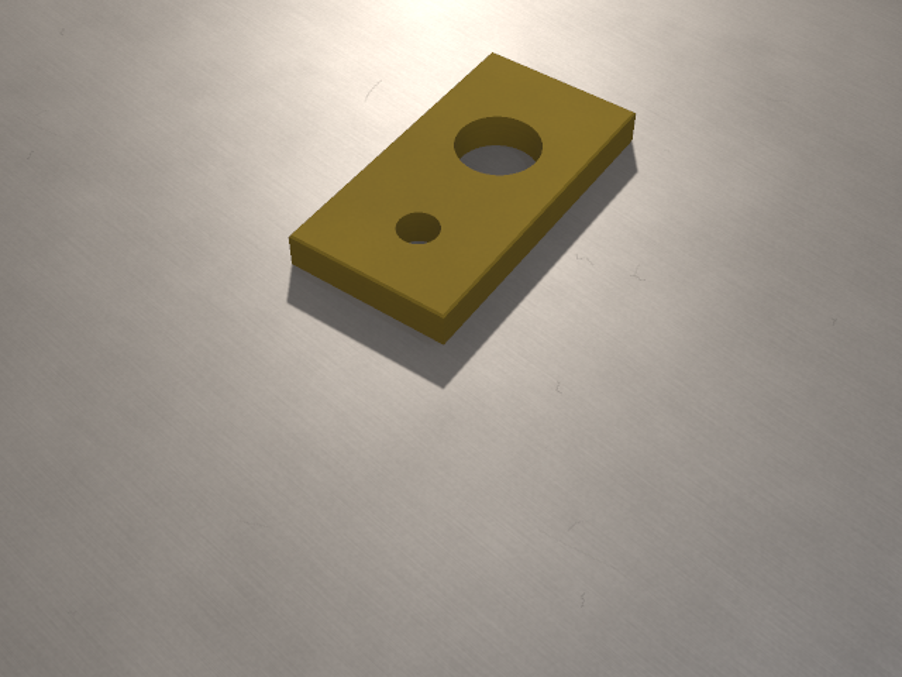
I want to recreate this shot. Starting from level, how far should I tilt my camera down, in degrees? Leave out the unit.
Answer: 49
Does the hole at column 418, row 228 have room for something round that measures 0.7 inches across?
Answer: Nope
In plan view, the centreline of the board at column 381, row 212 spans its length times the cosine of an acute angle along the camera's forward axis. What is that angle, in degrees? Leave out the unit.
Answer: 35
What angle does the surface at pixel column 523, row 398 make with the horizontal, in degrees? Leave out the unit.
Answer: 0
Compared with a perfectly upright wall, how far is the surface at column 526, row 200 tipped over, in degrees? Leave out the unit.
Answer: 90
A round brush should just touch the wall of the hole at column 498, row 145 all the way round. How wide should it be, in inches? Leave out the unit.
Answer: 0.8
